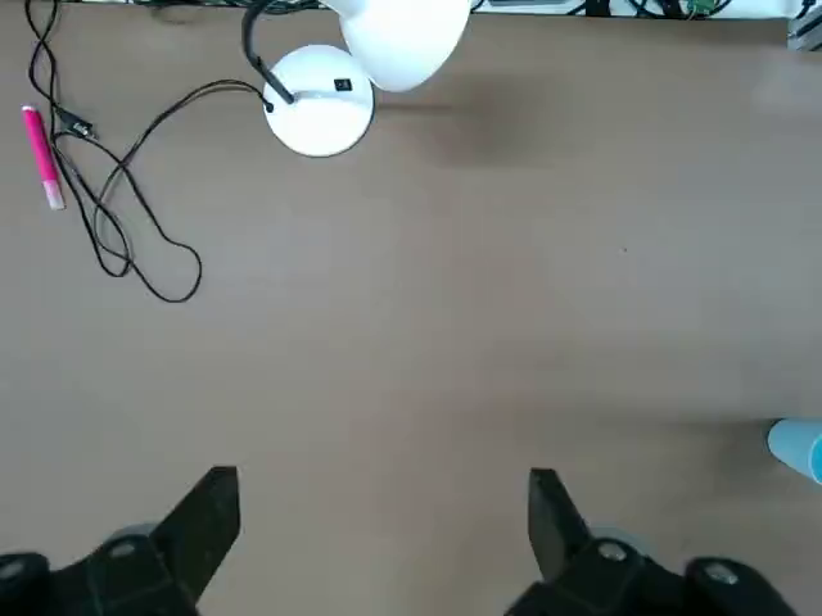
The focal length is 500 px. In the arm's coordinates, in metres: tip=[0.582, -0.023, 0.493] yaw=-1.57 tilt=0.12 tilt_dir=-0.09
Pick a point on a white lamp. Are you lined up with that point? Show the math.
White lamp: pixel (401, 39)
Where the gripper would land: (409, 351)
Error right in the picture: about -0.001 m
Error up in the picture: about 0.240 m
Picture right, in the arm's axes = (cos(yaw), sin(yaw)) = (cos(-1.57), sin(-1.57)) = (0.001, -1.000)
Picture up, in the arm's axes = (-sin(yaw), cos(yaw)) = (1.000, 0.001)
Move = error right * picture right + error up * picture up = -0.001 * (0.001, -1.000) + 0.240 * (1.000, 0.001) = (0.240, 0.001) m
Target = tip + move = (0.582, -0.023) + (0.240, 0.001) = (0.822, -0.022) m
Distance to move = sqrt(0.240^2 + 0.001^2) = 0.240 m
Lined up (within 0.02 m)? 0.240 >= 0.02, so no
